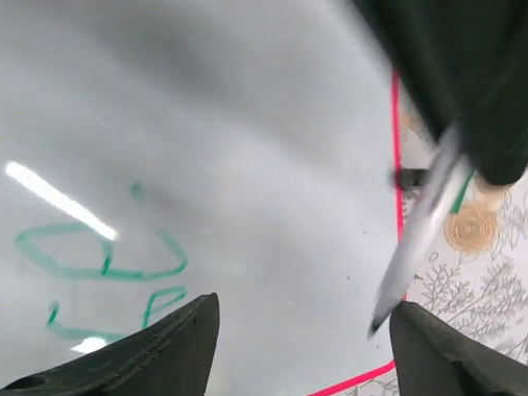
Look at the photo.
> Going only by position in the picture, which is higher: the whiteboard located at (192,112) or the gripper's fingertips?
The whiteboard located at (192,112) is higher in the picture.
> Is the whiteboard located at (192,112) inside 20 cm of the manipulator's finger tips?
yes
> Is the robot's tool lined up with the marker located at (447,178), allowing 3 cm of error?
no
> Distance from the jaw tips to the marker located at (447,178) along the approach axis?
0.4 in along the approach axis.
